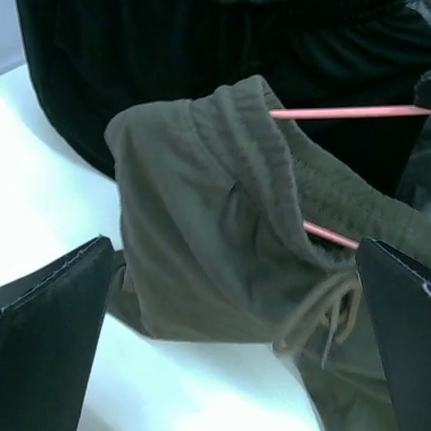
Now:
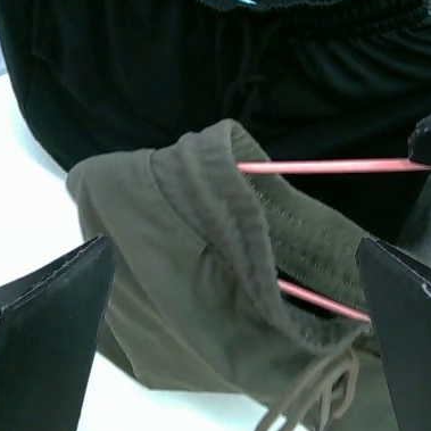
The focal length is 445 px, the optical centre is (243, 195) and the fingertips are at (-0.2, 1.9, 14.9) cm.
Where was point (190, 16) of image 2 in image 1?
[197, 8]
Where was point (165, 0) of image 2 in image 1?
out of view
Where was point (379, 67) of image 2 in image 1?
[363, 53]
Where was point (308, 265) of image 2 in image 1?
[318, 211]
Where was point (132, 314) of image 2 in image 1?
[156, 258]
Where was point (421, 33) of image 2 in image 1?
[399, 22]
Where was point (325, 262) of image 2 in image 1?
[333, 209]
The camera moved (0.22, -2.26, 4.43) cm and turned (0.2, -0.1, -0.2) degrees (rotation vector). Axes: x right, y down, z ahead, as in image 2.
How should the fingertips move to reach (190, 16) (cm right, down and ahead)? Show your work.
Same point in image 1: (197, 8)
Lens distortion: small
Without the rotation = (197, 8) rotated by (-0.2, 0.1, 0.2) degrees = (199, 10)
Parallax in x = 199 - 190 = 9 px, too small to triangulate
Depth ~ 33.2 cm
Right of the camera = (x - centre x) * depth / focal length = (190 - 243) * 33.2 / 445 = -4.0 cm
Down from the camera = (y - centre y) * depth / focal length = (16 - 195) * 33.2 / 445 = -13.4 cm
Offset = (right, down, depth) - fingertips = (-4.0, -13.4, 33.2) - (-0.2, 1.9, 14.9) = (-3.8, -15.3, 18.3) cm
Between the fingers? no
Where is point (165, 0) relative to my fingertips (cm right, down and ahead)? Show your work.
Same point in image 1: out of view, so can't triangulate
Depth ~ 33.0 cm
Right of the camera ~ -5.9 cm
Down from the camera ~ -14.6 cm
Offset = (right, down, depth) - fingertips = (-5.9, -14.6, 33.0) - (-0.2, 1.9, 14.9) = (-5.7, -16.5, 18.1) cm
Between the fingers? no
